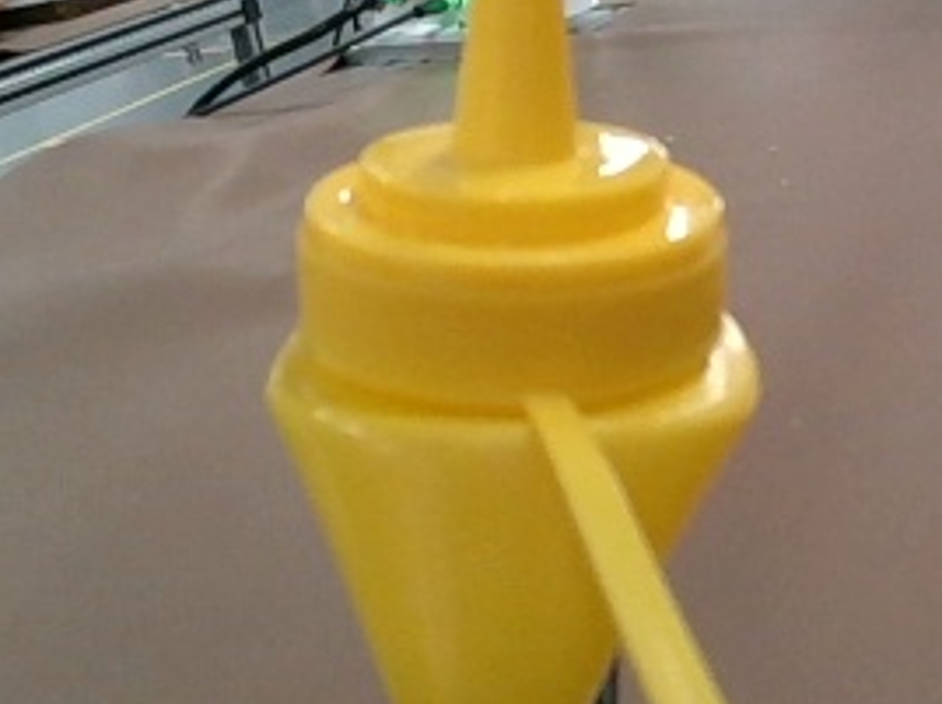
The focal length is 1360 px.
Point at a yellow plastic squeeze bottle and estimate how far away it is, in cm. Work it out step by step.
Pixel: (516, 250)
Opposite edges: (307, 482), (748, 354)
Span in the image = sqrt((748 - 307)^2 + (482 - 354)^2) = 459 px
True span ≈ 4.0 cm
Depth = focal length * true span / span in the image = 1360 * 4.0 / 459 = 11.9 cm
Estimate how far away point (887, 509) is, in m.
0.376
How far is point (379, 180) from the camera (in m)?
0.114
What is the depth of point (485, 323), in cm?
10.9
